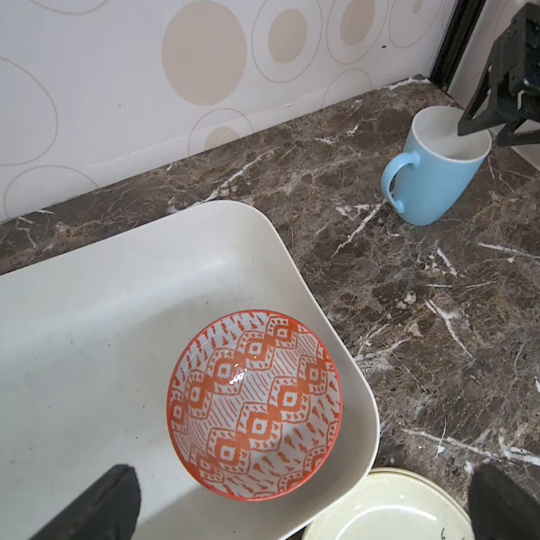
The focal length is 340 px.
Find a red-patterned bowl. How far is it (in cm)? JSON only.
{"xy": [255, 382], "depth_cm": 27.8}
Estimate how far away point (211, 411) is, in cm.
25.7
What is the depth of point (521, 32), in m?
0.26
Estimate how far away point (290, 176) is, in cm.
45.1
